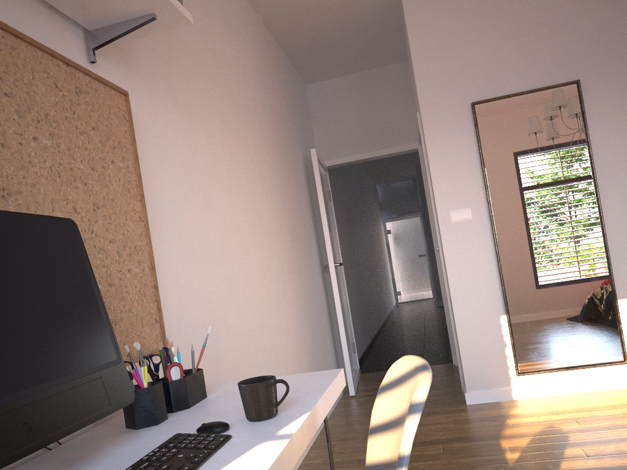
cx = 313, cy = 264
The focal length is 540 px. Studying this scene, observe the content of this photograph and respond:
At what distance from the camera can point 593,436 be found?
2.76 m

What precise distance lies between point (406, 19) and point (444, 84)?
53 centimetres

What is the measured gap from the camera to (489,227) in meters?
3.65

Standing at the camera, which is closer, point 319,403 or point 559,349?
point 319,403

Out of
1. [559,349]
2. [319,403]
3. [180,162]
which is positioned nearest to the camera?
[319,403]

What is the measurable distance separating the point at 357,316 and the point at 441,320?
279 centimetres

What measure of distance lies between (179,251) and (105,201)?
53cm

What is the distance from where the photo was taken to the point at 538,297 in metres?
3.58

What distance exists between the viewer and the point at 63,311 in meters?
1.03

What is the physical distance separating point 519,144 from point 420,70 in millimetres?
838

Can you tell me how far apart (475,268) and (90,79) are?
111 inches

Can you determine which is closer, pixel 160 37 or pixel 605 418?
pixel 160 37

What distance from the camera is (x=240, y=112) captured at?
305 cm

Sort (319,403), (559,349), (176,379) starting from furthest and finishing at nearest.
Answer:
(559,349) → (176,379) → (319,403)

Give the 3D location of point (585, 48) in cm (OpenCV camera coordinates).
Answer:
(176, -140, 352)

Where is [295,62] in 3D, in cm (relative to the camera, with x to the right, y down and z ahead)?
(-16, -178, 478)

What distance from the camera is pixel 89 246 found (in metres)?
1.40

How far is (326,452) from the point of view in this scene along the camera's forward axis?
3.17 metres

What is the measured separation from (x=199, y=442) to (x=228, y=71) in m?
2.40

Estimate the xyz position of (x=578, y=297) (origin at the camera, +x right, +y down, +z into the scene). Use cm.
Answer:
(172, 21, 353)

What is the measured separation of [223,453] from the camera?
94 cm

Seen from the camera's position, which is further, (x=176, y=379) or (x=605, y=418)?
(x=605, y=418)

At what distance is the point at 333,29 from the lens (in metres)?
4.24
